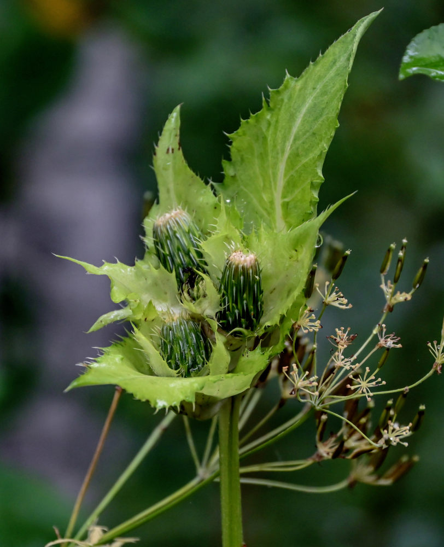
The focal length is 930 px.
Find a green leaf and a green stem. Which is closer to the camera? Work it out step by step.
Green leaf: at (290, 141), depth ≈ 23.5 cm
Green stem: at (128, 472), depth ≈ 27.7 cm
Comparison: 23.5 < 27.7
Answer: green leaf
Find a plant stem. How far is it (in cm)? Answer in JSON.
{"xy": [93, 461], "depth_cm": 27.8}
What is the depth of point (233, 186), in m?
0.249
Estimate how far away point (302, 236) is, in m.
0.217
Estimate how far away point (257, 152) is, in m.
0.244
